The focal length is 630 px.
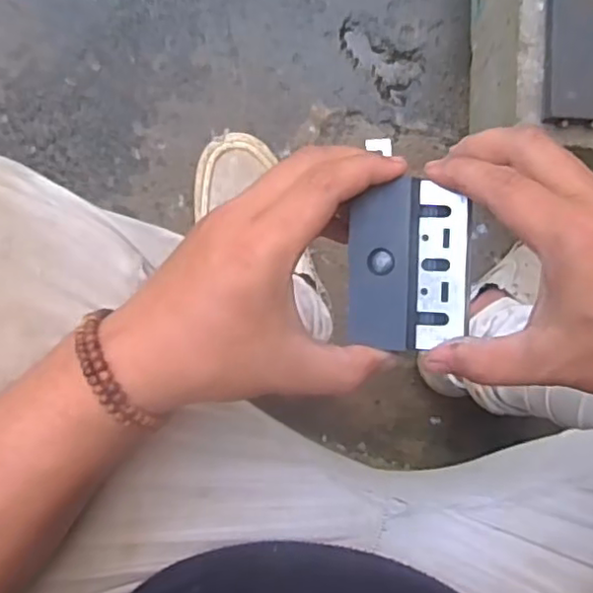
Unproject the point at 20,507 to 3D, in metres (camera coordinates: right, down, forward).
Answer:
(-0.109, 0.086, 0.292)

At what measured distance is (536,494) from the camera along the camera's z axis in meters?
0.40

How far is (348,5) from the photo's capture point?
69.1cm

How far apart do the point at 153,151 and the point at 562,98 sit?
0.44m

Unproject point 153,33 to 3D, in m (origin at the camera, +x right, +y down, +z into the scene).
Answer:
(-0.147, -0.289, 0.717)

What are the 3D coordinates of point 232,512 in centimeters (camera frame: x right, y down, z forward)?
(-3.3, 12.7, 39.6)

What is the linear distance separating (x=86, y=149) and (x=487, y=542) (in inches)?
22.79

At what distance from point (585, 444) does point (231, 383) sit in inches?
11.37

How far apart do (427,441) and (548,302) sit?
521mm

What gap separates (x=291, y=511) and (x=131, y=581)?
9.3cm

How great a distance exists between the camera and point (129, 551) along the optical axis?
0.38 m

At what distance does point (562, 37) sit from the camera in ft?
1.57

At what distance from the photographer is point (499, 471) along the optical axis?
445 millimetres

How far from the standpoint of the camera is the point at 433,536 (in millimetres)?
405

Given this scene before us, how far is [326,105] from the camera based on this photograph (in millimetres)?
707

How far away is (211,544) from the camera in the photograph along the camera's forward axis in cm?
38.8

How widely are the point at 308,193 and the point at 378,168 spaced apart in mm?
38

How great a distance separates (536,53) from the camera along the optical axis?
50.0cm
